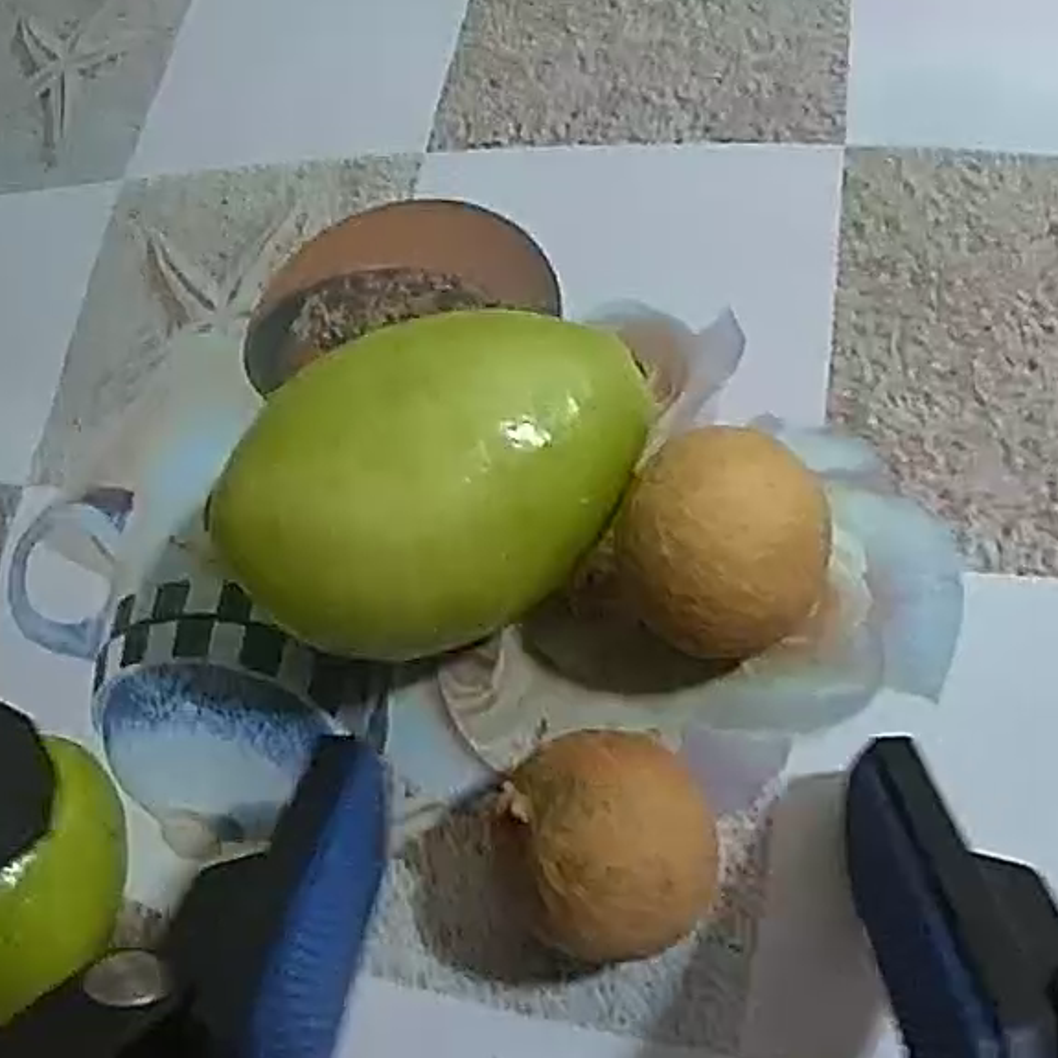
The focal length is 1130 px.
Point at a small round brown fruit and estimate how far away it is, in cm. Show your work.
Position in the image: (615, 825)
Endpoints: (529, 870), (709, 811)
Span in the image = √((709 − 529)² + (870 − 811)²) = 189 px
Physical span ≈ 2.0 cm
Distance from the camera = focal length × physical span ÷ span in the image = 1130 × 2.0 ÷ 189 = 12.0 cm
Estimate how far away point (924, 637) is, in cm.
13.3
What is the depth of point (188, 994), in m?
0.076
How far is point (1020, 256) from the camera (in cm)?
14.6
